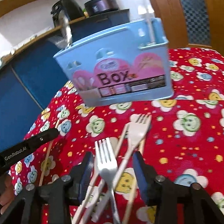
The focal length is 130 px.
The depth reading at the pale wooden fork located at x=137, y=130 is 16.8 centimetres.
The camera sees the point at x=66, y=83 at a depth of 45.3 centimetres.
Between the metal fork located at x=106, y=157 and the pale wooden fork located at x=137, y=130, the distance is 5.6 centimetres.
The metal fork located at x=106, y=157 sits 15.4 centimetres from the camera.
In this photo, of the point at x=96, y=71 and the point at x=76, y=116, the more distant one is the point at x=76, y=116.
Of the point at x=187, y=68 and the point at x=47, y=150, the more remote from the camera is the point at x=187, y=68.
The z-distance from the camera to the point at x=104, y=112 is 22.0 centimetres.
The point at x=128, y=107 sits 20.7 centimetres from the camera.
